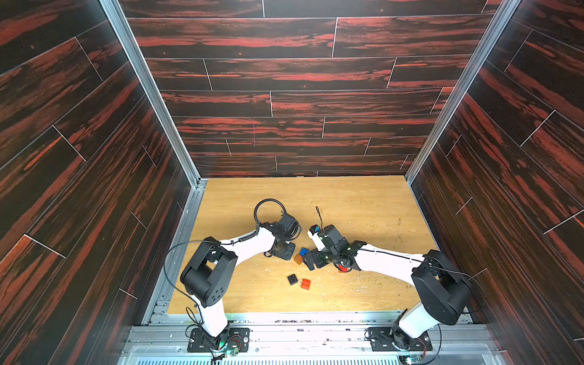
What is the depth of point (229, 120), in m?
0.967
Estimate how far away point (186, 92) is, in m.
0.876
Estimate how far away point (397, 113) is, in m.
0.946
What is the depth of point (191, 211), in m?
1.125
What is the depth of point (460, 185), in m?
0.868
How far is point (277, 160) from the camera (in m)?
1.160
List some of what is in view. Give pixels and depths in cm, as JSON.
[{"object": "aluminium front rail frame", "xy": [277, 337], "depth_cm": 76.9}, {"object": "red orange lego brick", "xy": [305, 284], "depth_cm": 85.7}, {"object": "black lego brick", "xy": [292, 279], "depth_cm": 87.1}]
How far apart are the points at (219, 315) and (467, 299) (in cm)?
58.8
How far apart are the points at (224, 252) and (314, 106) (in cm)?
69.4
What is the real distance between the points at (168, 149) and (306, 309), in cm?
90.7
